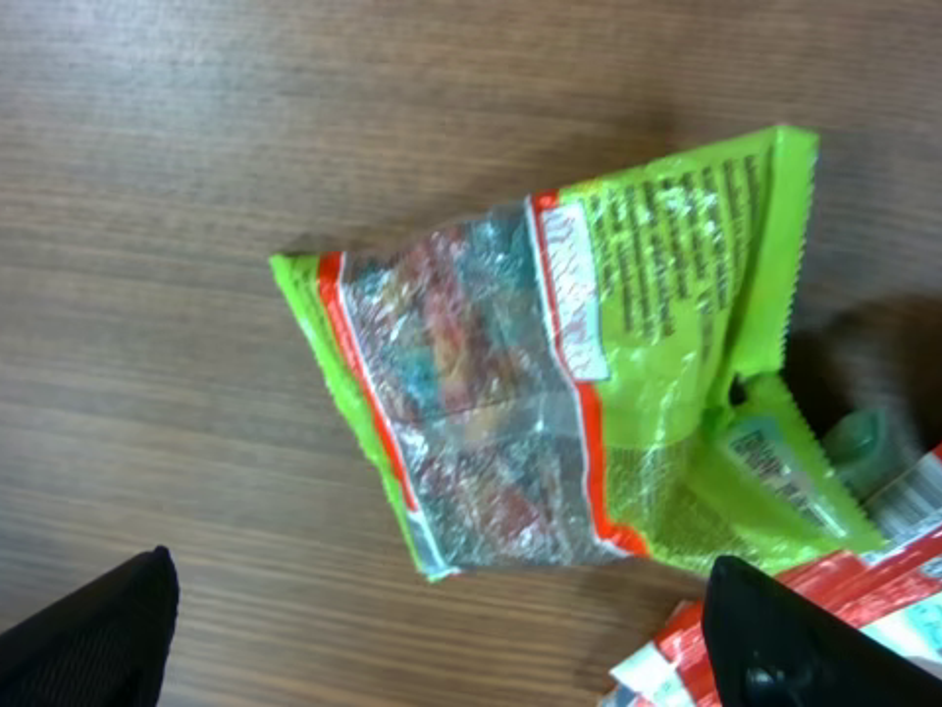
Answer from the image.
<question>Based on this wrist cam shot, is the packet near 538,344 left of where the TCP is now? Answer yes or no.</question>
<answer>No</answer>
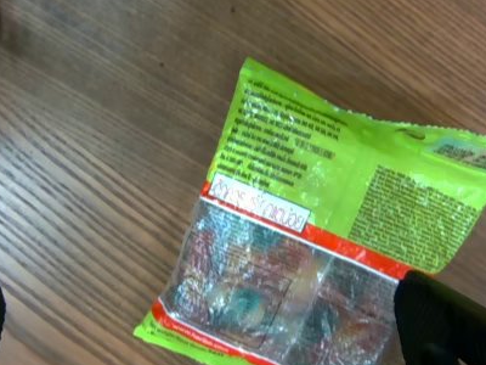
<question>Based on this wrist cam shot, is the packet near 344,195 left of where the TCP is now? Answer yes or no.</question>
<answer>No</answer>
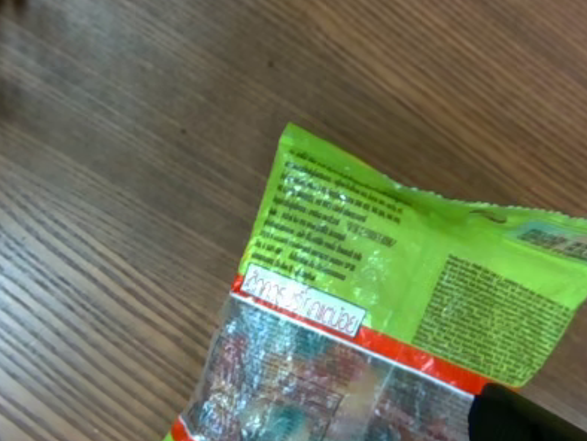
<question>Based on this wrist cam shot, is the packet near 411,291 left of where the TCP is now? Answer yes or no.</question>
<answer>No</answer>
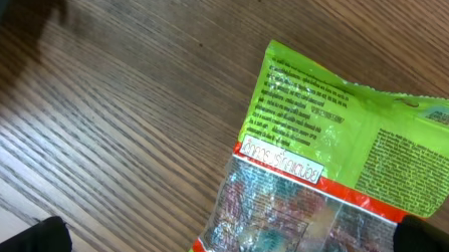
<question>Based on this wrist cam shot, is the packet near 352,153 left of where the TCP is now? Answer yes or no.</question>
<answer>No</answer>
